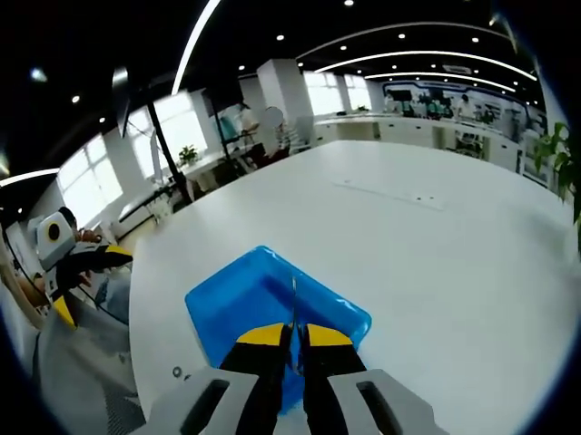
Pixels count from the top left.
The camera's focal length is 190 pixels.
> Given the spot at (362,247) and the container at (244,304), return the one closer to the camera.
The container at (244,304) is closer to the camera.
> Distance between the spot at (162,251) and the spot at (320,151) please
It comes to 78.6 cm.
> How far does the spot at (306,144) lie from the point of view of this shot?
It's roughly 197.0 cm from the lens.
> Please estimate how far the spot at (306,144) lies from the container at (244,304).
Looks like 205.4 cm.
> What's the distance between the spot at (276,105) and the spot at (171,138)?
roughly 237.7 cm
